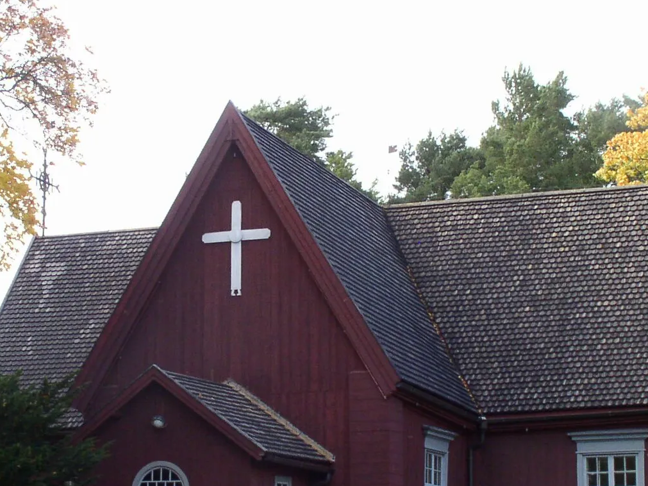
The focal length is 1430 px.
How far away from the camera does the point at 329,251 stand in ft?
84.0

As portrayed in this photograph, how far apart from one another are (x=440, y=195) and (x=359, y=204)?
97.1ft

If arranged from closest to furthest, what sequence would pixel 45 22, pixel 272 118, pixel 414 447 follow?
pixel 45 22, pixel 414 447, pixel 272 118

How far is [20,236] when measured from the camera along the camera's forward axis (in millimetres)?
22606

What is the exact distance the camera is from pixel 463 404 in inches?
1034

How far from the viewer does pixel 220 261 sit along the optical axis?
26413 mm

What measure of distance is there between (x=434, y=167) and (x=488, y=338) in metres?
32.0

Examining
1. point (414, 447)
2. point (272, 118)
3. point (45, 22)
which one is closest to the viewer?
point (45, 22)

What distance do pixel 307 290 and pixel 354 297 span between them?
1.12 metres

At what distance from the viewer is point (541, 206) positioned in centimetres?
3029

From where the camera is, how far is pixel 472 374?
27.6 meters

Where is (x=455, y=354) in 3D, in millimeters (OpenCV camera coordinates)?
(2558, 2169, 27992)

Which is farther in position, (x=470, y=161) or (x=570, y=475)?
(x=470, y=161)

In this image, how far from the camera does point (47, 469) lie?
2318cm

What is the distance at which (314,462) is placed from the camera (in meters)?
24.3

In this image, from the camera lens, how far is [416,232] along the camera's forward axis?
30.7 m

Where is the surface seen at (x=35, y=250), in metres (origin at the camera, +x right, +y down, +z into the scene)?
(-6.66, 0.17, 32.97)

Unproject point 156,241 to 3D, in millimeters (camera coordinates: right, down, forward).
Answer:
(-3087, -29, 26310)

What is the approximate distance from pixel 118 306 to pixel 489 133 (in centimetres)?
3640

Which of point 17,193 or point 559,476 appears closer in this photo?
point 17,193

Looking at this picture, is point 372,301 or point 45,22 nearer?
point 45,22

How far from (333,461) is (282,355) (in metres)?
2.15

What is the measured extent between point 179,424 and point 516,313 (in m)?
7.69
